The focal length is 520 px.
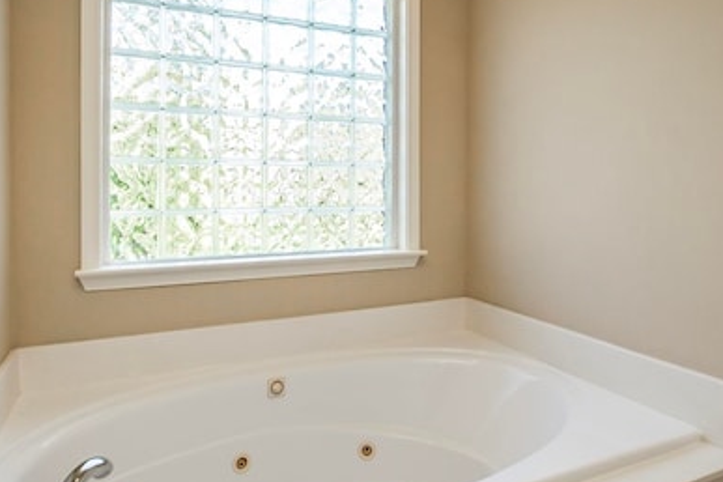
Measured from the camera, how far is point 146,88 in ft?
6.07

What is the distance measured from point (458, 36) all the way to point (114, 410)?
2.06 metres

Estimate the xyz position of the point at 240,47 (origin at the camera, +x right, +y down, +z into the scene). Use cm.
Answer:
(-49, -76, 202)

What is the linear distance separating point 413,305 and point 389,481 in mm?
732

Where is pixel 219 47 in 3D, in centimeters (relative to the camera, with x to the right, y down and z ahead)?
(-56, -75, 198)

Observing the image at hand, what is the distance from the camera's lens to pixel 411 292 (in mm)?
2324

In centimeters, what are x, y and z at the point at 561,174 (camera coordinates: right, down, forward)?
(72, -24, 195)

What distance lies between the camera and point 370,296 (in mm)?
2231

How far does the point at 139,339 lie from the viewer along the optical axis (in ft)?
5.83

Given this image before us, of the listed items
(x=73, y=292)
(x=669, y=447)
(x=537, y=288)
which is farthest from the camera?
(x=537, y=288)

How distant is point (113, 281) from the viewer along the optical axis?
1731 mm

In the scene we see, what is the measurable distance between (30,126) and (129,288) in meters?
0.62

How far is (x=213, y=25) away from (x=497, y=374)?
68.3 inches

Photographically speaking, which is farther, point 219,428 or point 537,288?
point 537,288

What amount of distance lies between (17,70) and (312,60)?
3.58 feet

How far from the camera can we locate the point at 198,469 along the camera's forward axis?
1685 millimetres

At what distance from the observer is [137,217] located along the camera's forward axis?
184 cm

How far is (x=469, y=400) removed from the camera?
80.3 inches

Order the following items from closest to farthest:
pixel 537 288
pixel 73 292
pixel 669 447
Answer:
pixel 669 447 → pixel 73 292 → pixel 537 288

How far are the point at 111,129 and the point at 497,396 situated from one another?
1.73 metres

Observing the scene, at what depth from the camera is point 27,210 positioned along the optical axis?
1.61m

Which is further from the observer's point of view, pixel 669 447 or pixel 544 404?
pixel 544 404
